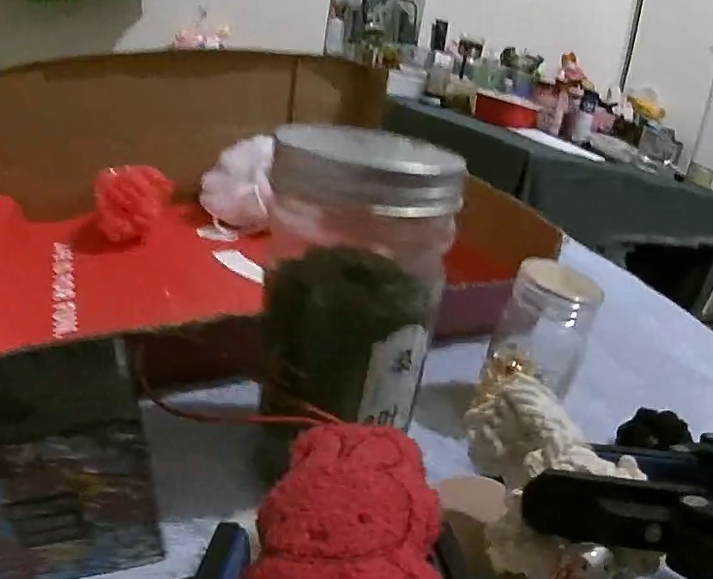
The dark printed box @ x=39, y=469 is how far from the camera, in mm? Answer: 113
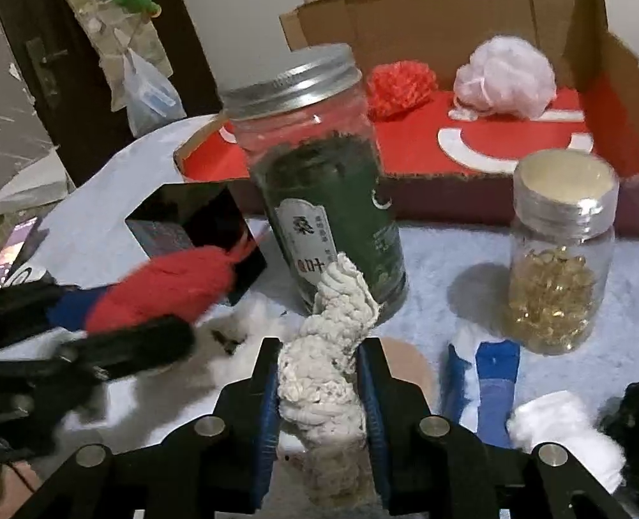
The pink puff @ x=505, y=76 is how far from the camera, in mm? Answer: 290
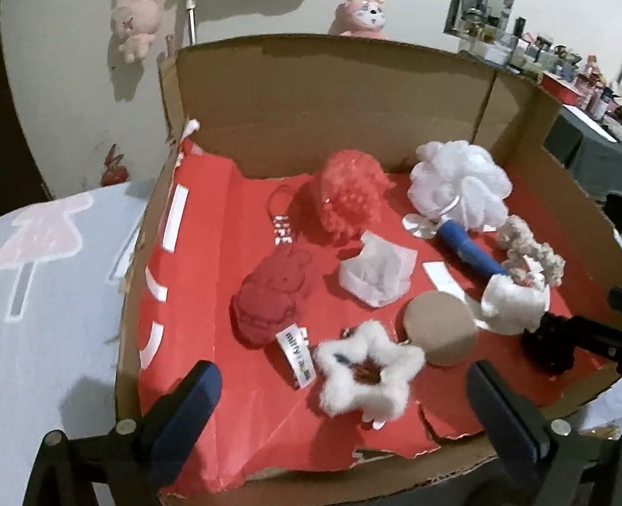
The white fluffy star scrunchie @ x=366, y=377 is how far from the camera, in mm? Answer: 162
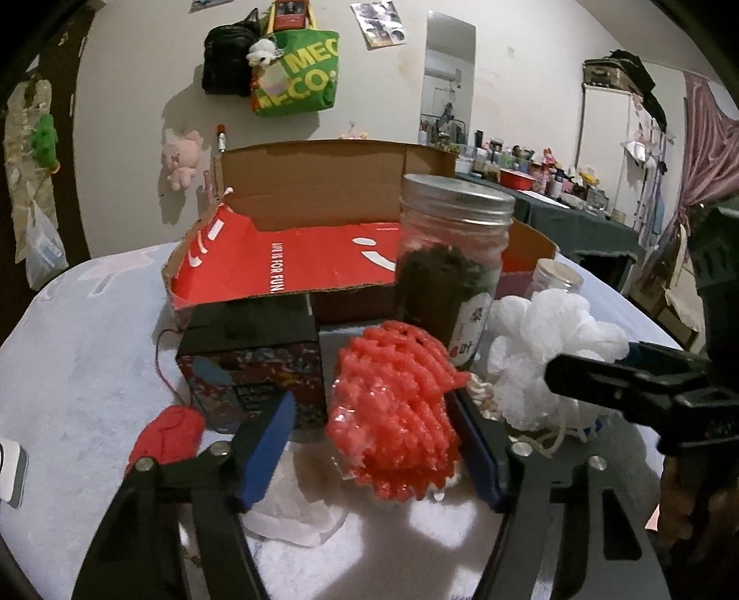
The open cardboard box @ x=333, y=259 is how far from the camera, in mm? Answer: 321
